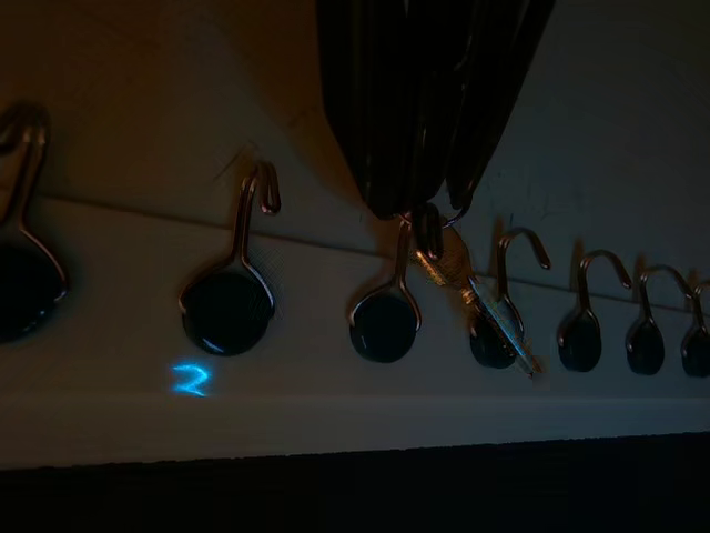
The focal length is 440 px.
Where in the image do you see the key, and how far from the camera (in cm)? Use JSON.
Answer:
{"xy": [488, 313], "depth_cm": 13.5}

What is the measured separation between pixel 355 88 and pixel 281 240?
1.77 inches

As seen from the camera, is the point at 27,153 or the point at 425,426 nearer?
the point at 27,153

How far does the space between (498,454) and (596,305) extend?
2.51 inches

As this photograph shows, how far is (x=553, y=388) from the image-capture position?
146 millimetres

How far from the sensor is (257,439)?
10.8 cm

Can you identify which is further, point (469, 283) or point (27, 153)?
point (469, 283)

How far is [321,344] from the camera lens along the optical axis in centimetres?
11.3

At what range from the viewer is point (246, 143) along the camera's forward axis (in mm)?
101

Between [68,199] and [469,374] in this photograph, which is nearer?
[68,199]

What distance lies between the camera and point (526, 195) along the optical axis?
0.140m

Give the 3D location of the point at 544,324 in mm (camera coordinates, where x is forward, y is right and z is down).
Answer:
(143, 61, 16)

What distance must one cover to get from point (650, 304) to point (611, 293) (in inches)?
1.00

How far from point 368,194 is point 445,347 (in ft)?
0.195

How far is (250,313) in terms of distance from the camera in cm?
10.2

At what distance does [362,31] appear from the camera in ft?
0.208

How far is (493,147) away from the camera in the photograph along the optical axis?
8.2 centimetres

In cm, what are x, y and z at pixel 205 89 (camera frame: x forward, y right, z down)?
(9.7, -3.3, -4.1)

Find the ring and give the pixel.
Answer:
(452,222)
